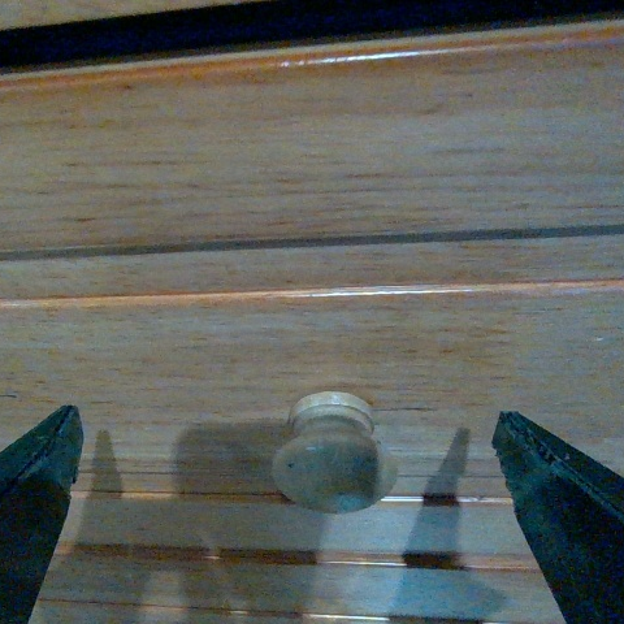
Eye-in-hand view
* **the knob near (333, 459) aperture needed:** 0.023 m
